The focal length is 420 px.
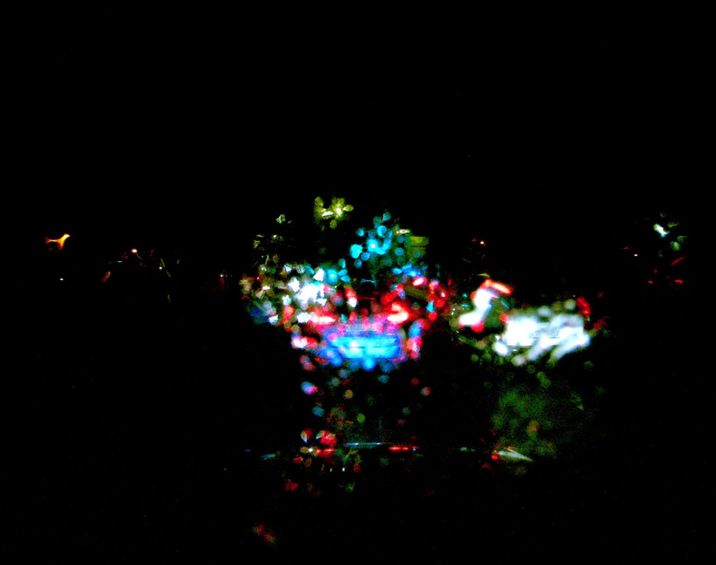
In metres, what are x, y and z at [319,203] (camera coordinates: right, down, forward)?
(-1.57, -3.18, 17.26)

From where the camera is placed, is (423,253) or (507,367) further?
(423,253)

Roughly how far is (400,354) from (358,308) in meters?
0.90

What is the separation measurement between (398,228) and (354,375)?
125 feet

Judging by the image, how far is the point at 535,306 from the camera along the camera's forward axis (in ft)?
22.4

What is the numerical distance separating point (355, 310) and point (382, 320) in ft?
1.37

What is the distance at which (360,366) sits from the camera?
6.12 metres

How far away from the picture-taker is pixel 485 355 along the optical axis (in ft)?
23.7

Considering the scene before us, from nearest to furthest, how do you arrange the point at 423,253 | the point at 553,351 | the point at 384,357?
1. the point at 384,357
2. the point at 553,351
3. the point at 423,253

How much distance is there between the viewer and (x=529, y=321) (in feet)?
22.4

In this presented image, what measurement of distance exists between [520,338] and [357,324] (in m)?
2.73

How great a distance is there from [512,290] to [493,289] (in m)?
0.31

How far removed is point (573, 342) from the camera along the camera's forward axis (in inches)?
269

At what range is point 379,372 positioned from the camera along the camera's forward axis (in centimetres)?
612

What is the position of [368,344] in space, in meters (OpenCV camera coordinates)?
(0.16, 0.89, 6.21)

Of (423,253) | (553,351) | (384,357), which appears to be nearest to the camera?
(384,357)

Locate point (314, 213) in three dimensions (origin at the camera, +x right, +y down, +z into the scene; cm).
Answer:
(-177, -279, 1730)

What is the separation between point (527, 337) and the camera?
6.83 m

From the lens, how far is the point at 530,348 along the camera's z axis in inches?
269

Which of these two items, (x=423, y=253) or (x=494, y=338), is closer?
(x=494, y=338)

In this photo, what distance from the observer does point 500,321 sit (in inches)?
271

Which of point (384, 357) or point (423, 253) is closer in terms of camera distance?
point (384, 357)

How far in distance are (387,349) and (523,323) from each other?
2.38 meters
